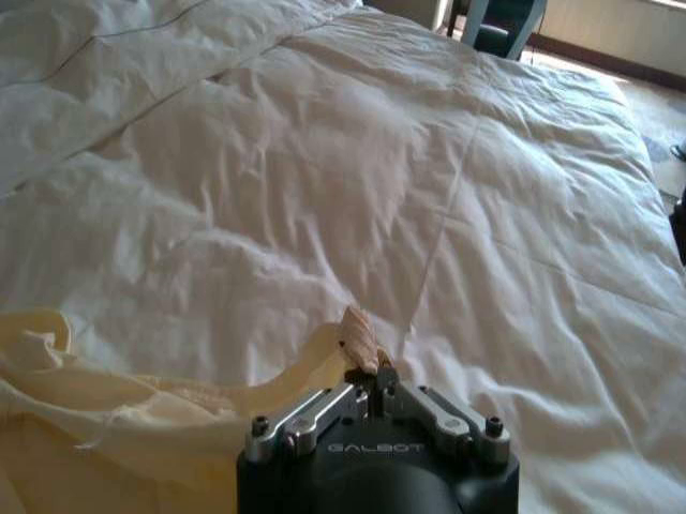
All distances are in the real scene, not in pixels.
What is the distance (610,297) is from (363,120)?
0.539 m

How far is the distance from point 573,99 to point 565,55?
3161mm

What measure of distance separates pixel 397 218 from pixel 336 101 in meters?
0.355

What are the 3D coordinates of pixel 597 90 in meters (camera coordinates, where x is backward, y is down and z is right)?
(-1.116, -0.421, 0.808)

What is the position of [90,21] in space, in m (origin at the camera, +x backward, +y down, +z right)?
(-0.787, -0.416, -0.587)

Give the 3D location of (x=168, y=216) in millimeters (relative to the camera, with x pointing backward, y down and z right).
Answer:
(-561, -58, -289)

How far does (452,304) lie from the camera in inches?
19.66

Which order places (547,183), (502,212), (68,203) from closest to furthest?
(68,203), (502,212), (547,183)

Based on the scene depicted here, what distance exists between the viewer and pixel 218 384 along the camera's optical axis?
0.400m

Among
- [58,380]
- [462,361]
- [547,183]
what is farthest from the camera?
[547,183]

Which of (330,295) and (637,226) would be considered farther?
(637,226)

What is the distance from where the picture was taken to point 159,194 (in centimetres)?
59.2

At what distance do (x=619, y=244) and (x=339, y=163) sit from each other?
1.715ft

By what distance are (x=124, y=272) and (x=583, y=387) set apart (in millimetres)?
629

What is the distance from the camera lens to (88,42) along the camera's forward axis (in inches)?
29.22

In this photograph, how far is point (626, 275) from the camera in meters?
0.572

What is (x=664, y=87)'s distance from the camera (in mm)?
3301

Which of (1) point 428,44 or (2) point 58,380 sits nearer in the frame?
(2) point 58,380

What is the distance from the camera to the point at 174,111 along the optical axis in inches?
28.51

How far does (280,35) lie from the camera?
104.0 cm

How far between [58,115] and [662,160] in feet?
10.556

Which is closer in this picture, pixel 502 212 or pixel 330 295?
pixel 330 295

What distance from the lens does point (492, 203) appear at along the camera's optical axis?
65.5 centimetres
